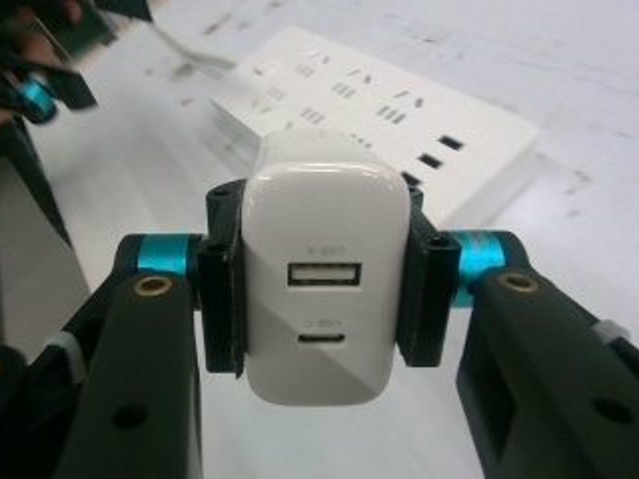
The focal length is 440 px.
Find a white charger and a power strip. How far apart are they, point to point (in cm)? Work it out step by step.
White charger: at (326, 198), depth ≈ 8.0 cm
Power strip: at (306, 84), depth ≈ 28.3 cm
Gap in the image plane ≈ 9.4 cm
Depth gap = 28.3 − 8.0 = 20.3 cm
Distance = √(gap in the image plane² + depth gap²) = √(9.4² + 20.3²) = 22.4 cm
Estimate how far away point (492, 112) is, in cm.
21.0
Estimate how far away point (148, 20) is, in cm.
26.2
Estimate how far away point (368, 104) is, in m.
0.25
